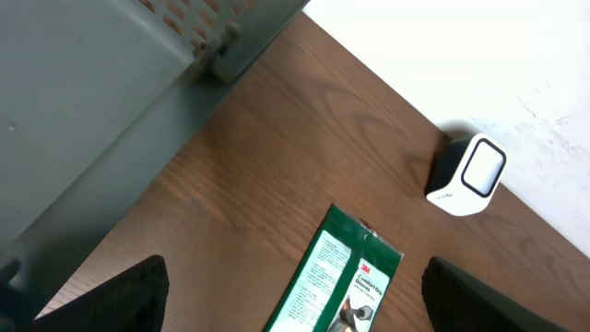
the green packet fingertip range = 33.7 cm
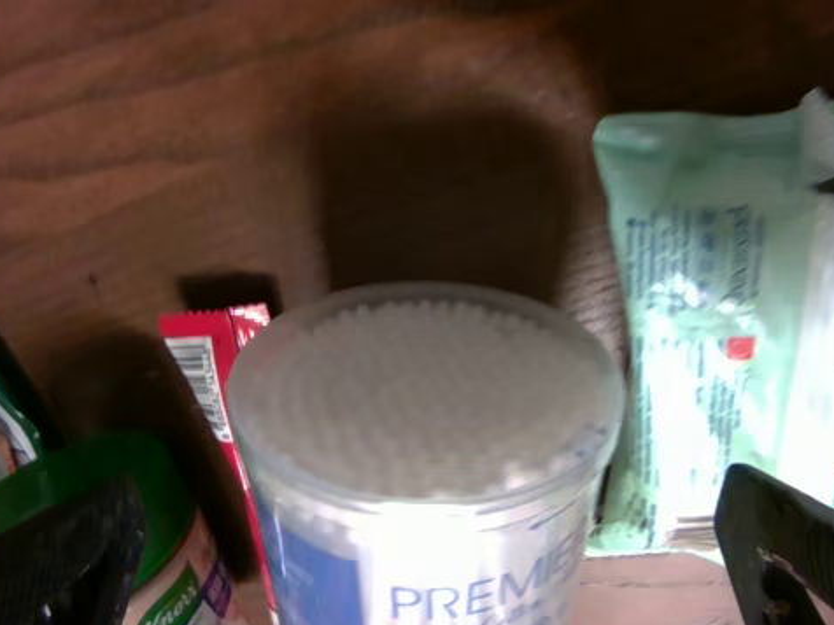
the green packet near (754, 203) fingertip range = 8.5 cm
